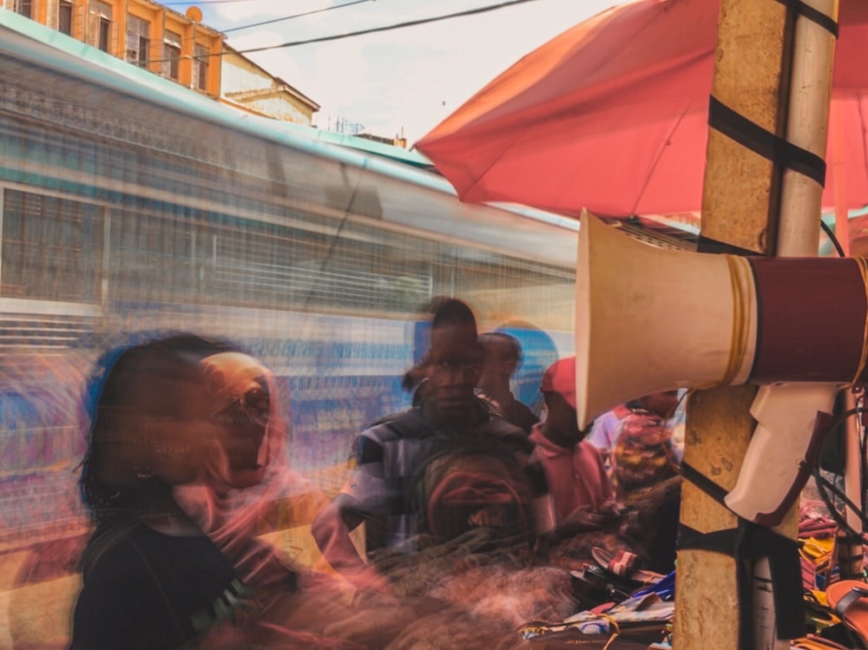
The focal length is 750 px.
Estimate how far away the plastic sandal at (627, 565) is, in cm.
223.2
